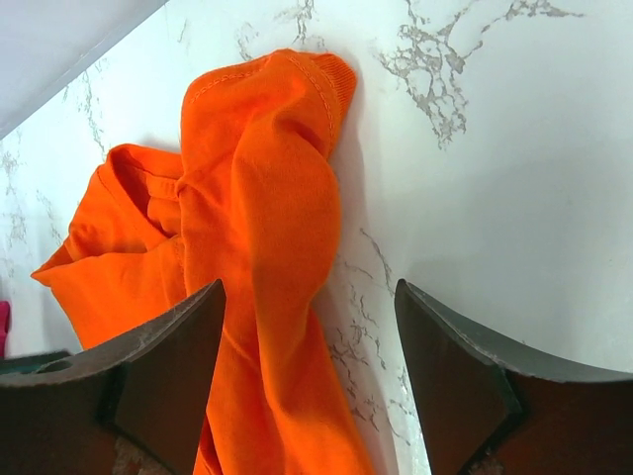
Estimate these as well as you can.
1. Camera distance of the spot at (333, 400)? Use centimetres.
15.3 cm
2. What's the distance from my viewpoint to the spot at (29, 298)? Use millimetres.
353 mm
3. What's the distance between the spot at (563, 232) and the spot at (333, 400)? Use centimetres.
10.3 cm
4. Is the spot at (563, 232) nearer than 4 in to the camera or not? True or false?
false
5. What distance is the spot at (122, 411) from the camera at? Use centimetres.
7.1 cm
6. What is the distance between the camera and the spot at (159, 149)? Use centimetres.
24.3 cm
